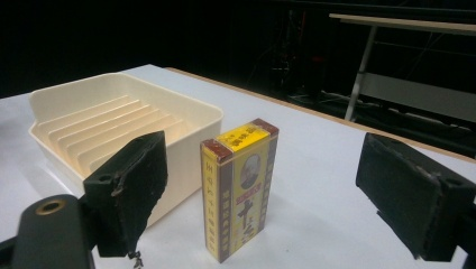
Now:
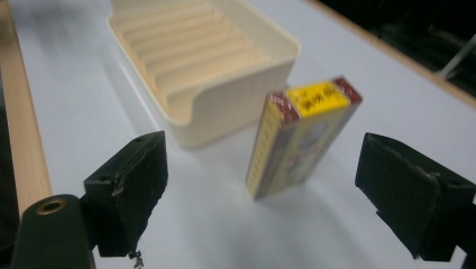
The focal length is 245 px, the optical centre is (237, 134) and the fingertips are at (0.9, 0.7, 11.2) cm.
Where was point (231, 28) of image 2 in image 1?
[160, 113]
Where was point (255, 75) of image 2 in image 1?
[188, 139]
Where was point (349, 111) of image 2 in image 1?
[273, 142]
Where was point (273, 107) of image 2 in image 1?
[208, 151]
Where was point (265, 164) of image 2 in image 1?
[217, 212]
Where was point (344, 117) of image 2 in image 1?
[270, 147]
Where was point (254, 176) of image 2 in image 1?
[212, 233]
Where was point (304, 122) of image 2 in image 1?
[237, 155]
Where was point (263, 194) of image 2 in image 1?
[226, 253]
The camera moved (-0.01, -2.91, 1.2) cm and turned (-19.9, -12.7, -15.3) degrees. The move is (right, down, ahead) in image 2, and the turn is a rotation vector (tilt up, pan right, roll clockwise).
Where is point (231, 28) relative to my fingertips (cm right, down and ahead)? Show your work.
Same point in image 1: (160, 113)
Lens distortion: small
Corrected for the turn = (160, 113) rotated by (19.9, 12.7, 15.3) degrees = (232, 10)
Shift in y = 10 - 28 = -18 px
Pixels from centre = 10 - 134 = -124 px
Depth = (focal length · move down - pixels from centre · move ahead) / shift = (245 · (-2.91) - (-124) · 1.2) / (-18) = (-712.95 - (-148.8)) / (-18) = -564.15 / (-18) = 31.3 cm
Right of the camera = (x - centre x) · depth / focal length = (231 - 237) · 31.3 / 245 = -0.8 cm
Down from the camera = (y - centre y) · depth / focal length = (28 - 134) · 31.3 / 245 = -13.5 cm
Offset = (right, down, depth) - fingertips = (-0.8, -13.5, 31.3) - (0.9, 0.7, 11.2) = (-1.7, -14.2, 20.1) cm
Between the fingers? no
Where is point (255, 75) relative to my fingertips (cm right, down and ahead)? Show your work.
Same point in image 1: (188, 139)
Lens distortion: small
Corrected for the turn = (188, 139) rotated by (19.9, 12.7, 15.3) degrees = (254, 46)
Shift in y = 46 - 75 = -29 px
Pixels from centre = 46 - 134 = -88 px
Depth = (focal length · move down - pixels from centre · move ahead) / shift = (245 · (-2.91) - (-88) · 1.2) / (-29) = (-712.95 - (-105.6)) / (-29) = -607.35 / (-29) = 20.9 cm
Right of the camera = (x - centre x) · depth / focal length = (255 - 237) · 20.9 / 245 = 1.5 cm
Down from the camera = (y - centre y) · depth / focal length = (75 - 134) · 20.9 / 245 = -5.0 cm
Offset = (right, down, depth) - fingertips = (1.5, -5.0, 20.9) - (0.9, 0.7, 11.2) = (0.6, -5.7, 9.7) cm
Between the fingers? no
